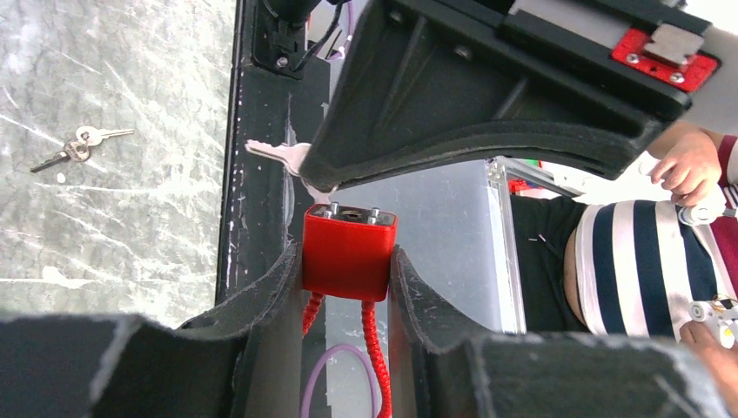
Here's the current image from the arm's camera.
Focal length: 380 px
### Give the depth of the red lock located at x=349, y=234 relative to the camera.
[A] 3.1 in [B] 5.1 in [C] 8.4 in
B

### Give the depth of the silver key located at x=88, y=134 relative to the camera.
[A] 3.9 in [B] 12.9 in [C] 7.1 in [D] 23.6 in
B

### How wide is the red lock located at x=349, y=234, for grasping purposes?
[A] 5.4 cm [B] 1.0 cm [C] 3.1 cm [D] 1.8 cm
C

